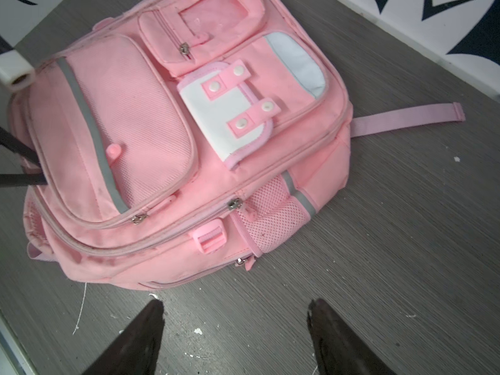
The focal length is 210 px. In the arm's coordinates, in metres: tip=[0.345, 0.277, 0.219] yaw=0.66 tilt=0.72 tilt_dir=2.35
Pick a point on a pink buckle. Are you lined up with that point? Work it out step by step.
Pink buckle: at (209, 240)
Going straight down, the gripper lands at: (254, 265)
Gap right in the image: about -0.042 m
Gap up in the image: about 0.030 m
Image right, in the arm's axes = (cos(yaw), sin(yaw)) = (cos(0.66), sin(0.66)) = (0.790, 0.613)
Image up, in the arm's axes = (-sin(yaw), cos(yaw)) = (-0.613, 0.790)
Move = gap right * image right + gap up * image up = -0.042 * (0.790, 0.613) + 0.030 * (-0.613, 0.790) = (-0.052, -0.002) m
Target = tip + move = (0.345, 0.277) + (-0.052, -0.002) = (0.293, 0.275) m
Distance to move = sqrt((-0.052)^2 + (-0.002)^2) = 0.052 m
Lined up (within 0.02 m)? 0.052 >= 0.02, so no
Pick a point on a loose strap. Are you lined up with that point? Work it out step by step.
Loose strap: at (408, 118)
Going straight down, the gripper lands at: (254, 265)
Gap right in the image: about 0.228 m
Gap up in the image: about 0.190 m
Image right, in the arm's axes = (cos(yaw), sin(yaw)) = (cos(0.66), sin(0.66)) = (0.790, 0.613)
Image up, in the arm's axes = (-sin(yaw), cos(yaw)) = (-0.613, 0.790)
Move = gap right * image right + gap up * image up = 0.228 * (0.790, 0.613) + 0.190 * (-0.613, 0.790) = (0.064, 0.290) m
Target = tip + move = (0.345, 0.277) + (0.064, 0.290) = (0.409, 0.567) m
Distance to move = sqrt(0.064^2 + 0.290^2) = 0.297 m
Lined up (within 0.02 m)? 0.297 >= 0.02, so no
